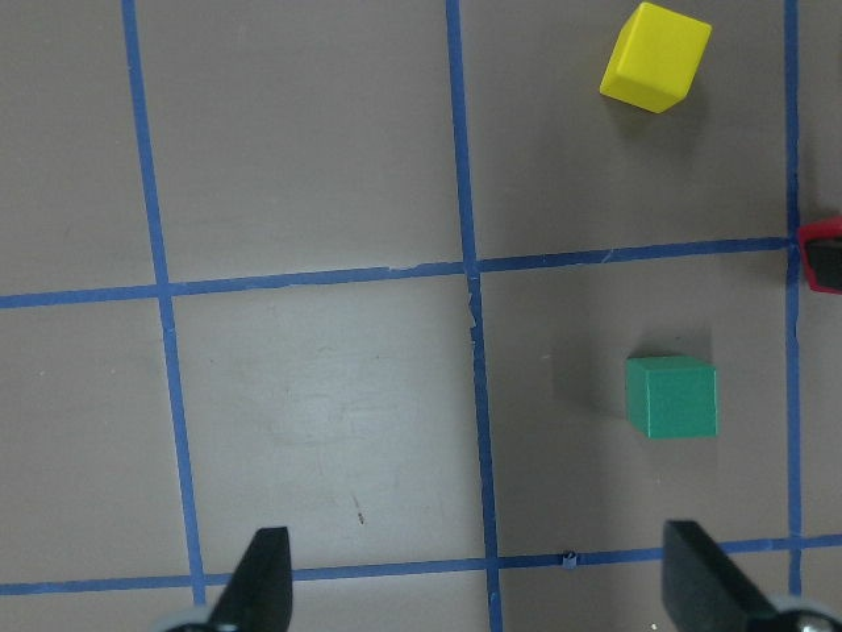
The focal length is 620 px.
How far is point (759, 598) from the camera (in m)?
0.107
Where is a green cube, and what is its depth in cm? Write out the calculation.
Location: (671, 391)
Endpoints: (626, 396), (716, 396)
Apparent size = 716 - 626 = 90 px
Physical size ~ 6.3 cm
Distance = focal length * physical size / apparent size = 620 * 6.3 / 90 = 43.4 cm
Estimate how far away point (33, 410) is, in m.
0.496
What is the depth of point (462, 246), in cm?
46.5
